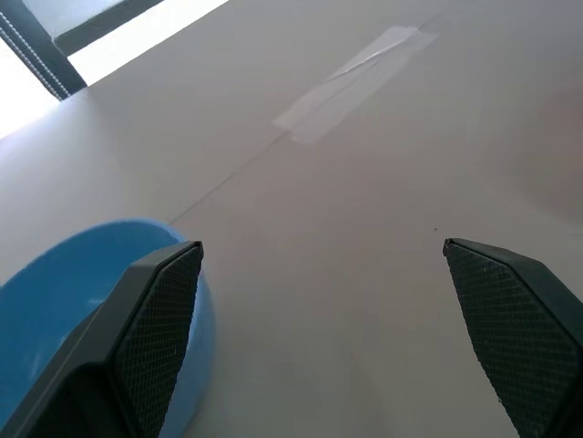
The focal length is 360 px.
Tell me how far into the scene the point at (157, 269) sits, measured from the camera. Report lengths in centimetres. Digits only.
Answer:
7
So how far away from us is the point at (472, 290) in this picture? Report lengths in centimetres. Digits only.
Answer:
9
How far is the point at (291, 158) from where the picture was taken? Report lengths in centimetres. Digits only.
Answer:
31
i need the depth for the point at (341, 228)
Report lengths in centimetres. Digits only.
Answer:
24
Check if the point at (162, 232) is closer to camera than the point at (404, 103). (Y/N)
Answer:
Y
